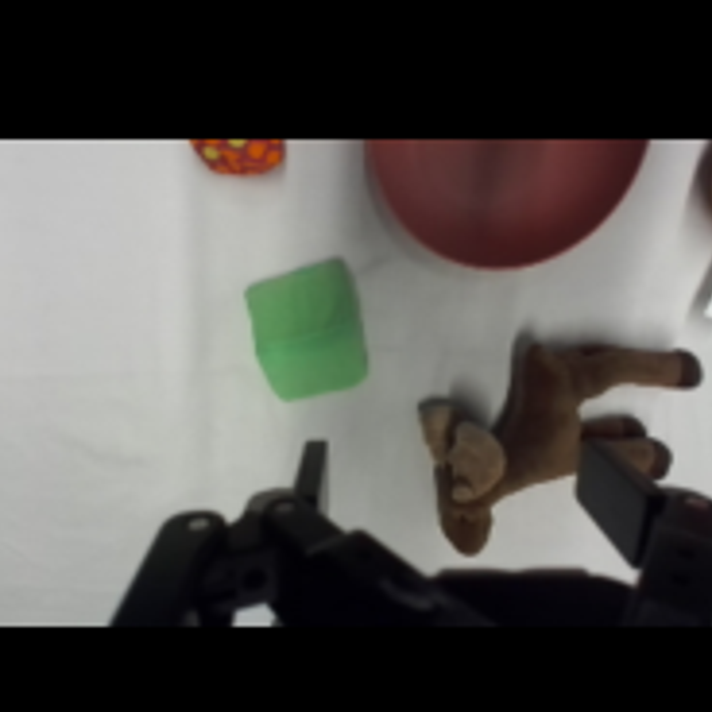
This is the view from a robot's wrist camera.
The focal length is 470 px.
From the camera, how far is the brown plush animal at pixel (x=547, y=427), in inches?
13.8 inches.
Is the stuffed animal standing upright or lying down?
The stuffed animal is lying down on its side.
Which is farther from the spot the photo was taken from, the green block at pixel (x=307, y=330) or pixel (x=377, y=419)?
Pixel (x=377, y=419).
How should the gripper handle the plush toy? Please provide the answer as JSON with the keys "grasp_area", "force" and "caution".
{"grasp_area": "the torso", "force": "gentle to moderate", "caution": "Avoid pulling on the ears or legs."}
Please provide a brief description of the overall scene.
Several objects rest on a white cloth surface, including a green block, a brown plush animal and a dark red bowl that is partly out of view. A brightly patterned orange and red item is partly visible at the top edge, and the black fingers of a gripper extend into the lower part of the image.
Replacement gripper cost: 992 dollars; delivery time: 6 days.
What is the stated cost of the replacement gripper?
992 dollars.
